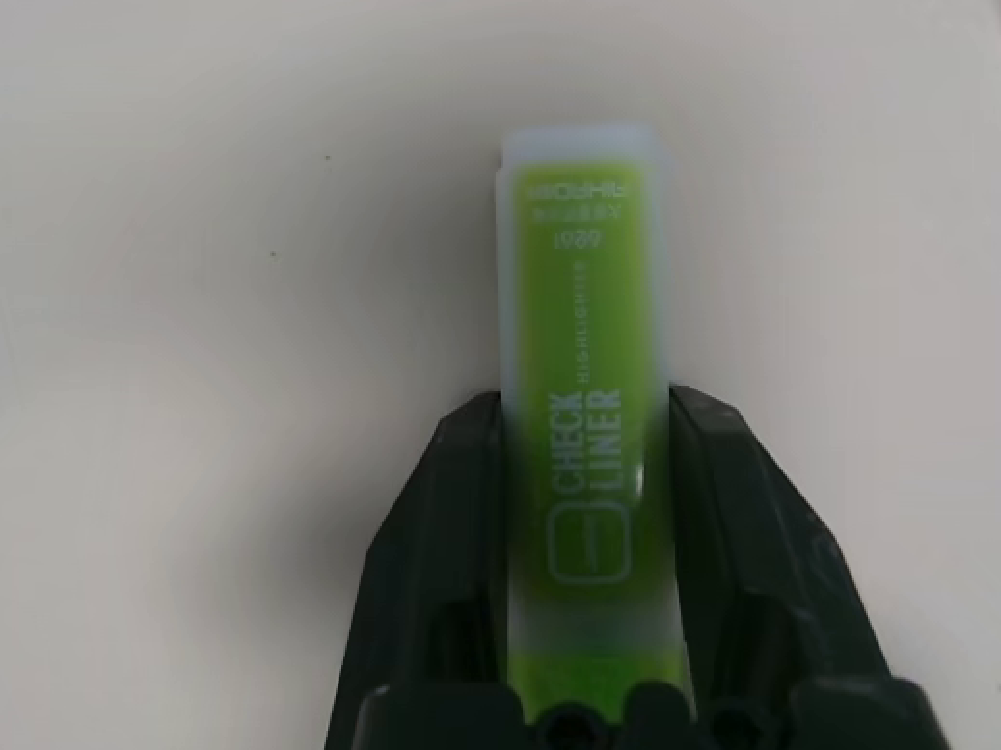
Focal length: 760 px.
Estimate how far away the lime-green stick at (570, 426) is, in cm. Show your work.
Real size: about 2.2 cm
Edges: (509, 430), (666, 420)
Size in pixels = sqrt((666 - 509)^2 + (430 - 420)^2) = 157 px
Distance = focal length * real size / size in pixels = 760 * 2.2 / 157 = 10.6 cm
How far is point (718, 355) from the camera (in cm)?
12.7
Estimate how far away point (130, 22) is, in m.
0.128
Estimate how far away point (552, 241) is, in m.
0.107
